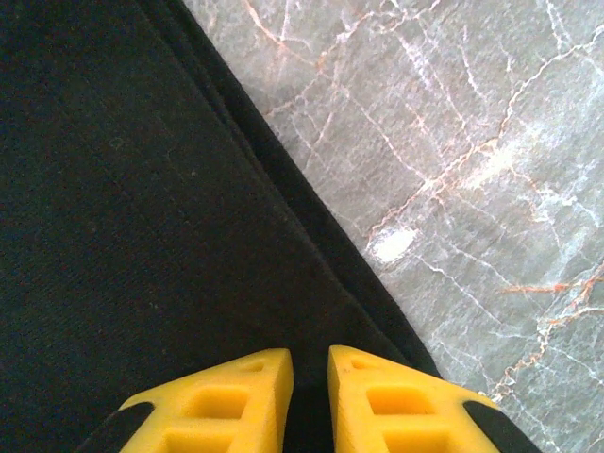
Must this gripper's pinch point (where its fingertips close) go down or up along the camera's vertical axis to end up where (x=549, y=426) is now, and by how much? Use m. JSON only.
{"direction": "down", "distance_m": 0.032}

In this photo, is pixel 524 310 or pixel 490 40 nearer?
pixel 490 40

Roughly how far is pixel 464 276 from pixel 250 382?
0.064m

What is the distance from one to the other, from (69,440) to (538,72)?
0.145 metres

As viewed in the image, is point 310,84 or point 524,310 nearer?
point 310,84

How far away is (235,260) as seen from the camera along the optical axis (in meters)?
0.084

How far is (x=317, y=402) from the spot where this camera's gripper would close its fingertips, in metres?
0.012

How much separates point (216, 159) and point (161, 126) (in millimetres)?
12

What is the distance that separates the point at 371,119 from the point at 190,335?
0.065m

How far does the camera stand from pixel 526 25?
0.087 m

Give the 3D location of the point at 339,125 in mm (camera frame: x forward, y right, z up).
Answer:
(85, 8, 22)

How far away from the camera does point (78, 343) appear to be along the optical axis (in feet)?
0.269

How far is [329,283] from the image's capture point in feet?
0.289

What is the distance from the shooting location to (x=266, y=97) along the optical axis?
80mm

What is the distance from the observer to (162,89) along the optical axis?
0.073m

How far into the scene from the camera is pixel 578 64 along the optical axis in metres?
0.092

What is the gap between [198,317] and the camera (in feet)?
0.278

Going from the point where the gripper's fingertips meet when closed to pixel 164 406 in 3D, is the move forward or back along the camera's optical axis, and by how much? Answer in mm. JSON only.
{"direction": "back", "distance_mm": 31}

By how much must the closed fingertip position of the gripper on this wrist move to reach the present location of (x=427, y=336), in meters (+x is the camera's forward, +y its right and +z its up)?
(0.010, 0.034, 0.004)

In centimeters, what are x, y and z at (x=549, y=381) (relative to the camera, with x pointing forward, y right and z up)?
(11.6, 7.7, -5.0)

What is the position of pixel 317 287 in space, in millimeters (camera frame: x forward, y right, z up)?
(88, 3, -15)

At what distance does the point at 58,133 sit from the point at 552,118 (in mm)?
115

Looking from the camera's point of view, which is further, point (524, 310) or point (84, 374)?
point (524, 310)

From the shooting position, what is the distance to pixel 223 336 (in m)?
0.086

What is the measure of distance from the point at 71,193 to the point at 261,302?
4.6 centimetres
